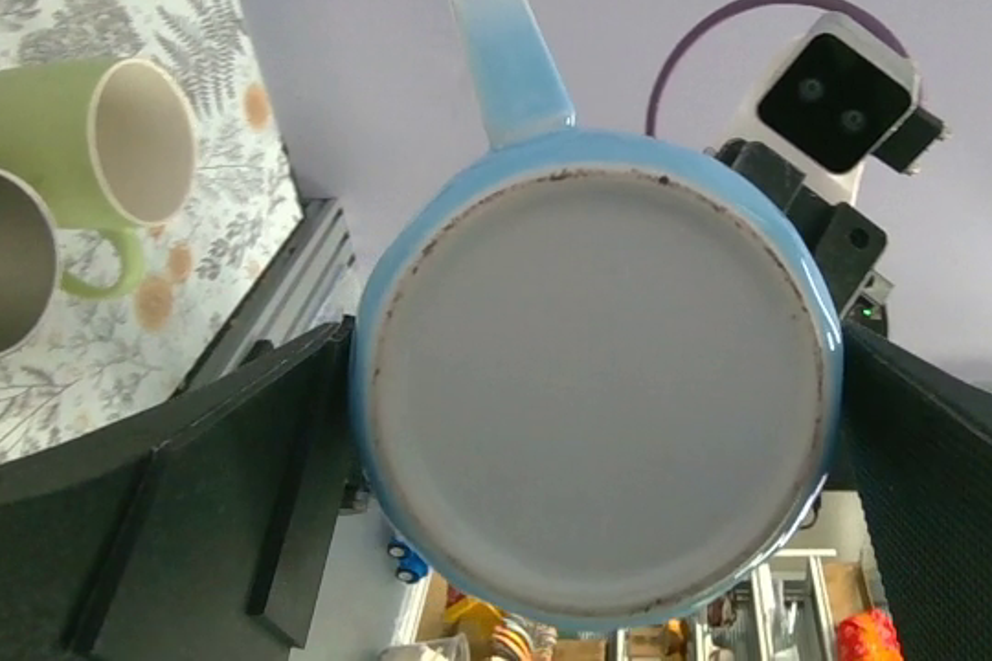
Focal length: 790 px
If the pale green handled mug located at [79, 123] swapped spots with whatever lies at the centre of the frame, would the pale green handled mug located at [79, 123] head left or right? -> Right
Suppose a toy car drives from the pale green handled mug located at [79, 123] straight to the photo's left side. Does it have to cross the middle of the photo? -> No
